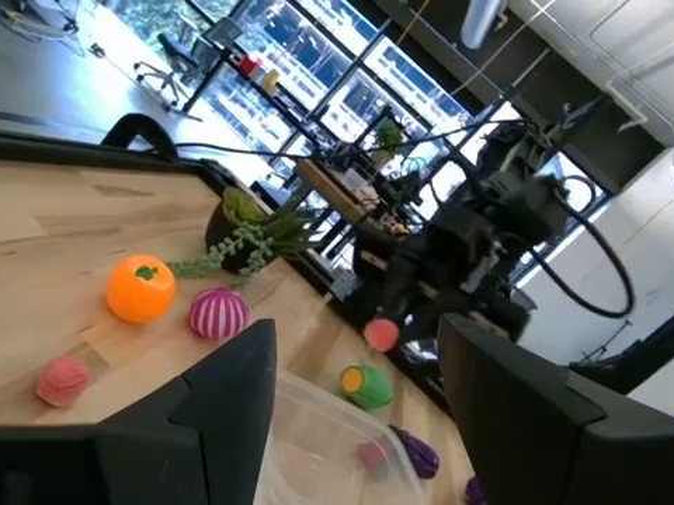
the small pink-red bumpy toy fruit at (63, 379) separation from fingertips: 223 mm.
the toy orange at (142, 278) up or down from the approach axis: Down.
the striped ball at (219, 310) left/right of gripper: Left.
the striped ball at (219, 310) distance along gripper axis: 273 mm.
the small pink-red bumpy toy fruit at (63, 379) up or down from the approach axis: Down.
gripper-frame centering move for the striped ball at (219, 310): 95 mm left and 130 mm down.
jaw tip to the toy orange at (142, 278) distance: 279 mm.
